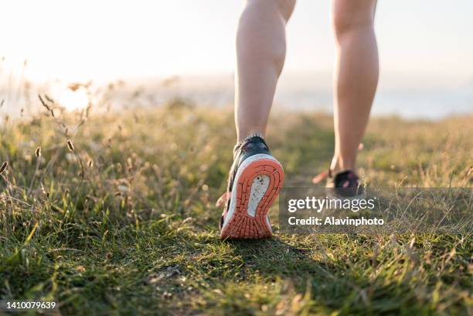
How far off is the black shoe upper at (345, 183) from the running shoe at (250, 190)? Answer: approx 0.38 m
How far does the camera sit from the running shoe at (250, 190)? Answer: 1.19 m from the camera.
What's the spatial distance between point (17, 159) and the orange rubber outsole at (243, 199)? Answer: About 0.64 m.
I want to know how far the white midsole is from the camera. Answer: Depth: 1.19 m.
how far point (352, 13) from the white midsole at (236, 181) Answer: ~0.47 m
